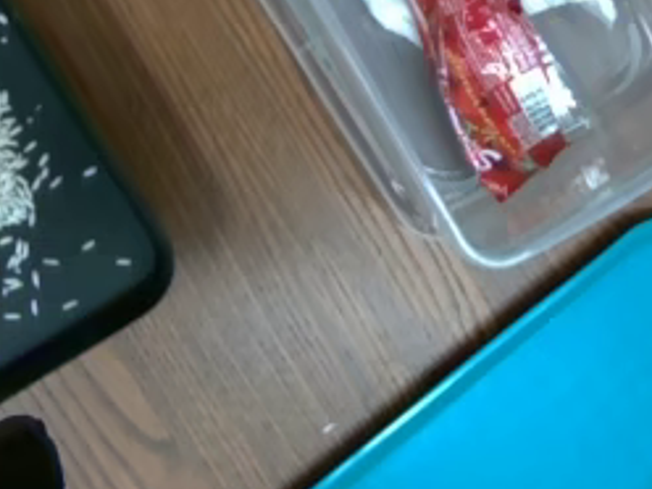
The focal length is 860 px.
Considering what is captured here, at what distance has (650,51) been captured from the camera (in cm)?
43.5

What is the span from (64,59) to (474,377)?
24.7 cm

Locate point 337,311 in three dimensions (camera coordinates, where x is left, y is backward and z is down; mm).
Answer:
(-7, -429, 32)

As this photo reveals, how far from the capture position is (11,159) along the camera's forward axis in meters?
0.400

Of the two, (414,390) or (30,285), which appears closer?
(30,285)

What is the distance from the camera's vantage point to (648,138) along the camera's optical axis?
0.381m

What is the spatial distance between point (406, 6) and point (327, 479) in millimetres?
228

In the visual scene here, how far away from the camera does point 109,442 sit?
1.378ft

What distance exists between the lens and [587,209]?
0.330 metres

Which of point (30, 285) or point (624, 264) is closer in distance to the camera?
point (30, 285)

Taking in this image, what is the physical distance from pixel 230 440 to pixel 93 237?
114 millimetres

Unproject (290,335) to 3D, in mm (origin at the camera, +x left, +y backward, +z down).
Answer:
(15, -427, 43)

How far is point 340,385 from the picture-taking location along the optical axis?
1.416 feet

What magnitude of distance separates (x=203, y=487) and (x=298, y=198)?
142 millimetres

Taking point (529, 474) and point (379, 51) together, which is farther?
point (529, 474)

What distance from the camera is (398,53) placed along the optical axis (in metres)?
0.417

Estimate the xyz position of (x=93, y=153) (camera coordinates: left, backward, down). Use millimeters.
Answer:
(103, -405, -42)

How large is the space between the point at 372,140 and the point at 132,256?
12.3 cm

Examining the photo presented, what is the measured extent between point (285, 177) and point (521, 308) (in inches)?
5.50

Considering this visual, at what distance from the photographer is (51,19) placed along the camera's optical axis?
1.316 ft

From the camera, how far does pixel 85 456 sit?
41.9 centimetres
